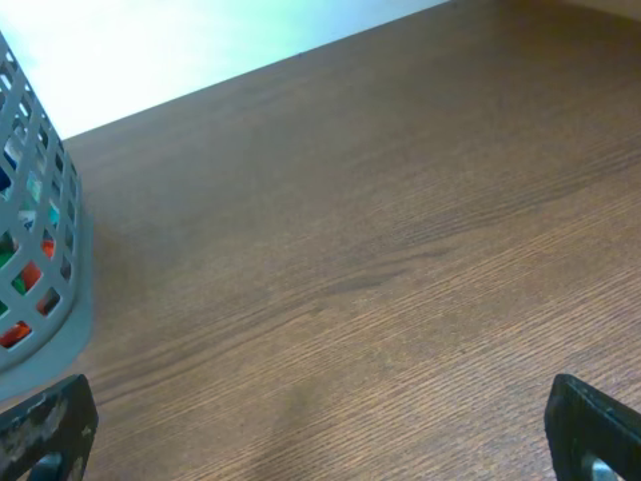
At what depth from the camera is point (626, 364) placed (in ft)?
0.726

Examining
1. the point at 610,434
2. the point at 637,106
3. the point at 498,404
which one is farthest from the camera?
the point at 637,106

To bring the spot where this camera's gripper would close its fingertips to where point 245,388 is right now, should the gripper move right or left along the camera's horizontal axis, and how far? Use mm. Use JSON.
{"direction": "left", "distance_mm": 45}

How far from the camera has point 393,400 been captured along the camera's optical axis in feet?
0.762

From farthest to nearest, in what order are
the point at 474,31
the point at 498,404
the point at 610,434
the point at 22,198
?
the point at 474,31
the point at 22,198
the point at 498,404
the point at 610,434

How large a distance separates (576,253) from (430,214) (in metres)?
0.100

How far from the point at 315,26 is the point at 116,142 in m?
0.305

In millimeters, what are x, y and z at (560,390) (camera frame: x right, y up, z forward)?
(47, -29, 83)

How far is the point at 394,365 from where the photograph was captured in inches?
9.71

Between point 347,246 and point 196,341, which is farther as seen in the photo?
point 347,246

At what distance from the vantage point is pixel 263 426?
0.236m

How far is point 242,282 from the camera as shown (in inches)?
12.44

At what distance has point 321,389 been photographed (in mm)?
245

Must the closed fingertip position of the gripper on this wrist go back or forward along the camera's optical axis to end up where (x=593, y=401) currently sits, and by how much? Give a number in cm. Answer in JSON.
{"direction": "back", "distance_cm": 2.1}

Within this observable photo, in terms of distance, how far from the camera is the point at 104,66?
524 mm

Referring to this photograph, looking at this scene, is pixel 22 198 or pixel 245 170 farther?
pixel 245 170

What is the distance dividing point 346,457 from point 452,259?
0.472 feet

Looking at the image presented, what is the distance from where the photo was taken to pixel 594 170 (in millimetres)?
327

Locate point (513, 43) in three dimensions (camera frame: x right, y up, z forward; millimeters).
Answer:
(228, 233, 505)

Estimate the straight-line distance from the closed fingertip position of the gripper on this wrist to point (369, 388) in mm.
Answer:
155

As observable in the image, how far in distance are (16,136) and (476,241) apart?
12.22 inches

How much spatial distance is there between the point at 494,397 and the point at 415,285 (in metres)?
0.085

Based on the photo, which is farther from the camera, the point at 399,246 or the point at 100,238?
the point at 100,238

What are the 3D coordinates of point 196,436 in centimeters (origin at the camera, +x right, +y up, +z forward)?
(-6.8, -10.8, 24.0)

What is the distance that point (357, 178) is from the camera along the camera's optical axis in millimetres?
378

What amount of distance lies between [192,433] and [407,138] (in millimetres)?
304

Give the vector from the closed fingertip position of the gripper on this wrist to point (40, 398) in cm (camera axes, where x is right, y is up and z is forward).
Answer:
(-4.9, 0.7, -2.0)
